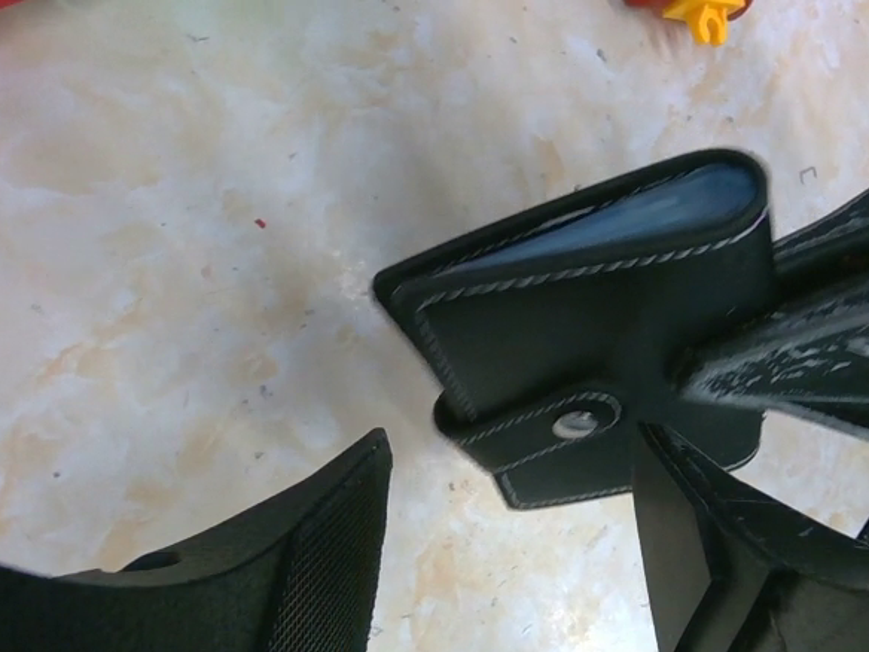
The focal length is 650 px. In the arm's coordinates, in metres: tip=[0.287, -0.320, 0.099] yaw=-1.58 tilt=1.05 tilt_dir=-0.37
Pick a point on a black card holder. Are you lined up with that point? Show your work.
Black card holder: pixel (551, 311)
Where the gripper would land, going straight down: (521, 440)
Gap right in the image ≈ -0.013 m, after correcting for the viewing angle (in raw pixels, the point is right of the landing spot)
Gap up in the image ≈ 0.025 m
Image right, in the arm's axes = (cos(yaw), sin(yaw)) = (cos(-1.58), sin(-1.58)) = (-0.009, -1.000)
Image up, in the arm's axes = (-sin(yaw), cos(yaw)) = (1.000, -0.009)
Move = gap right · image right + gap up · image up = -0.013 · (-0.009, -1.000) + 0.025 · (1.000, -0.009) = (0.025, 0.013) m
New position = tip + move = (0.287, -0.320) + (0.025, 0.013) = (0.312, -0.307) m
Distance to move = √(0.025² + 0.013²) = 0.028 m
Lined up (within 0.02 m)? 0.028 ≥ 0.02, so no
